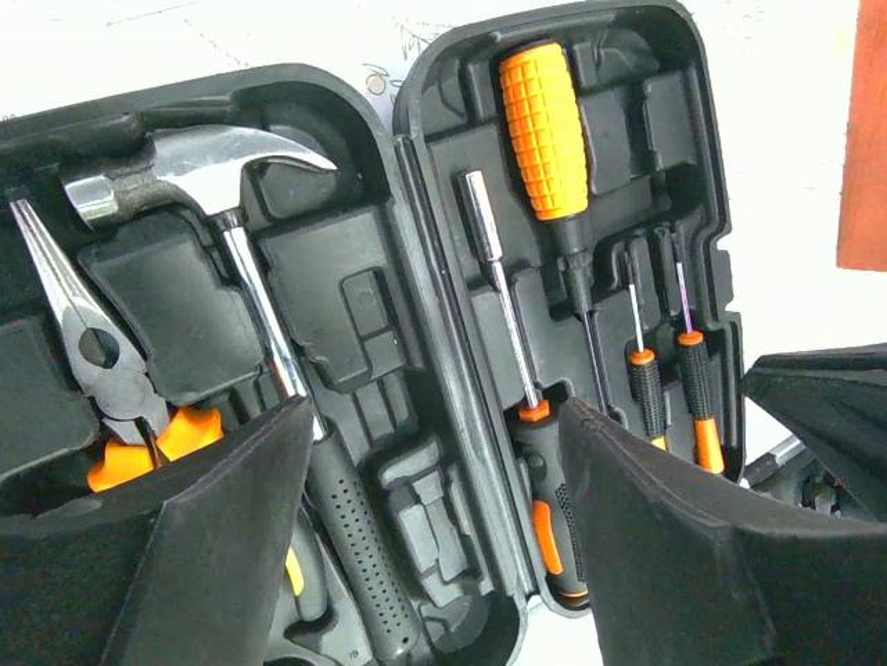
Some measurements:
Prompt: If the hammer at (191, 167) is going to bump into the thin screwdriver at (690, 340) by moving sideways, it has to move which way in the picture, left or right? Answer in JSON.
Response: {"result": "right"}

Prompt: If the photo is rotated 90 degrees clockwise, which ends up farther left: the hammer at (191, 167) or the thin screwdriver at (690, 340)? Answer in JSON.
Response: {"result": "the thin screwdriver"}

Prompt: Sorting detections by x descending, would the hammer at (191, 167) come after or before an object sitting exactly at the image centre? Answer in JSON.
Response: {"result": "after"}

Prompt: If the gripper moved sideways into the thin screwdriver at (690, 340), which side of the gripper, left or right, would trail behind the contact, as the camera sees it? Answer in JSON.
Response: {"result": "left"}

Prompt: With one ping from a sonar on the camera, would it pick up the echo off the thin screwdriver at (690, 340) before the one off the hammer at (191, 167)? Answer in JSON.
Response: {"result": "no"}

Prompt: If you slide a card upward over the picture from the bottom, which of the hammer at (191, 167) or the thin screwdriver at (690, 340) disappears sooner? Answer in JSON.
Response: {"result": "the thin screwdriver"}

